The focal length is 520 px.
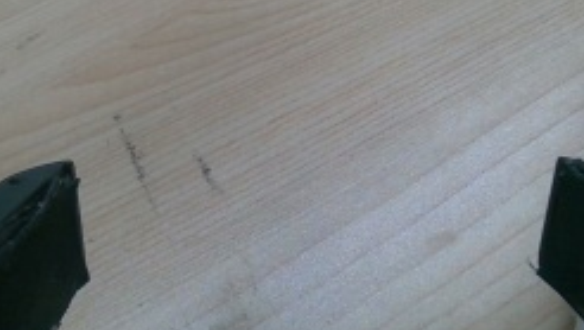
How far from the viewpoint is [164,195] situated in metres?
0.174

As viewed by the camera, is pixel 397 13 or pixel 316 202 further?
pixel 397 13

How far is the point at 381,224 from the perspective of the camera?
165mm

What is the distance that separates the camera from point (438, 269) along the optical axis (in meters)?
0.158

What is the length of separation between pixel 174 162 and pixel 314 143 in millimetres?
49

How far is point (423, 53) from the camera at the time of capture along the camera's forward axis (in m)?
0.187

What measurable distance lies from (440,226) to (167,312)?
8.9cm

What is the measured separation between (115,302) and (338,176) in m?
0.083

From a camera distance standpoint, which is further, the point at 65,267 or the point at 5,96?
the point at 5,96

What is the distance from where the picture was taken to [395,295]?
0.156 metres

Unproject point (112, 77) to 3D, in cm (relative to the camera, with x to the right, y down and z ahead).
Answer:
(-7.0, -3.4, 19.5)

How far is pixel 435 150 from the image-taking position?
0.173 m

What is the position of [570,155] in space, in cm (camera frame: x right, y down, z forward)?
(8.8, -0.3, 16.9)

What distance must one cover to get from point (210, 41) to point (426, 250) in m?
0.110

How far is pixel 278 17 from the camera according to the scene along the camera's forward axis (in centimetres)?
19.9

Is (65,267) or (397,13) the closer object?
(65,267)

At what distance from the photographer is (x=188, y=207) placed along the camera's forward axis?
172mm

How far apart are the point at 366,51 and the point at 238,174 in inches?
2.58

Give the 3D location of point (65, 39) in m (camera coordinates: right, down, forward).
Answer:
(-0.093, -0.052, 0.204)

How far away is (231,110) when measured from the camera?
18.5cm

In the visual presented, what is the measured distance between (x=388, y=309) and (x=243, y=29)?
0.114 m

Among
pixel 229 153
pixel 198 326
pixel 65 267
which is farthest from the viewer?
pixel 229 153

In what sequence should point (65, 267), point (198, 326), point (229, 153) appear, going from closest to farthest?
point (65, 267)
point (198, 326)
point (229, 153)
